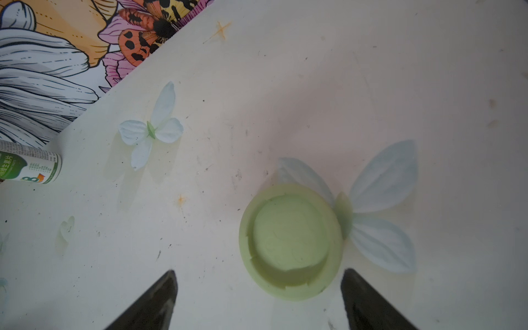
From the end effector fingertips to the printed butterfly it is thirty-three centimetres.
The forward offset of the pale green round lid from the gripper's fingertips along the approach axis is five centimetres.
